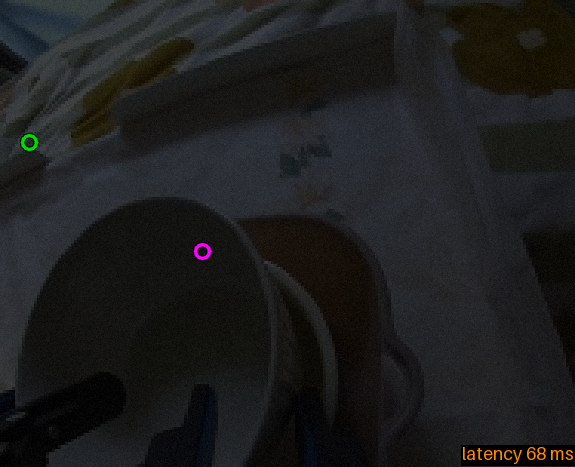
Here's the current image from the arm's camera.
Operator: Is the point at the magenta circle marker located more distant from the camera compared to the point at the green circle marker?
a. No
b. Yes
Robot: a
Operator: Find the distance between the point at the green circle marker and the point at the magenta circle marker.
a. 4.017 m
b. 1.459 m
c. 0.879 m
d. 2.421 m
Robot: c
